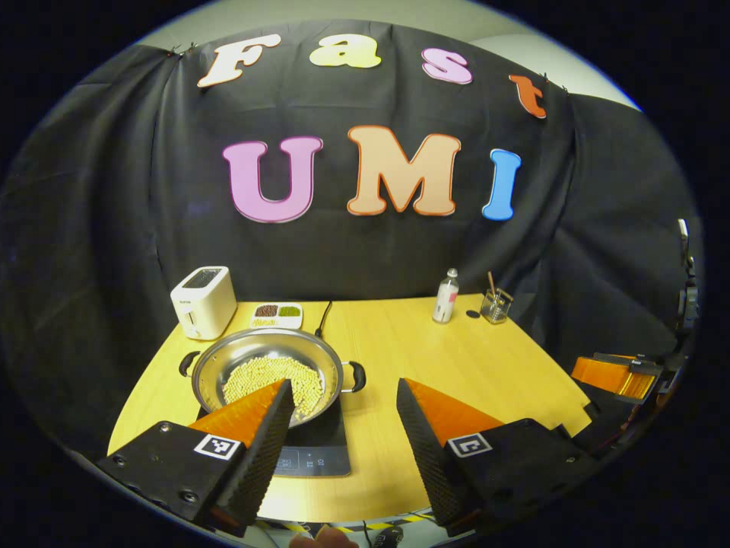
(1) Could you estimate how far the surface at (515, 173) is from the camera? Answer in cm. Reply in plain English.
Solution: 67.3 cm or so.
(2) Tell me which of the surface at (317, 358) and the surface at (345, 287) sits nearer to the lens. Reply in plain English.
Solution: Pretty sure it's the surface at (317, 358).
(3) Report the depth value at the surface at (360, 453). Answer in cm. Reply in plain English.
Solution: Around 31.4 cm.
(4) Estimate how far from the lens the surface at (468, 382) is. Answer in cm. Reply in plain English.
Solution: Roughly 49.5 cm.
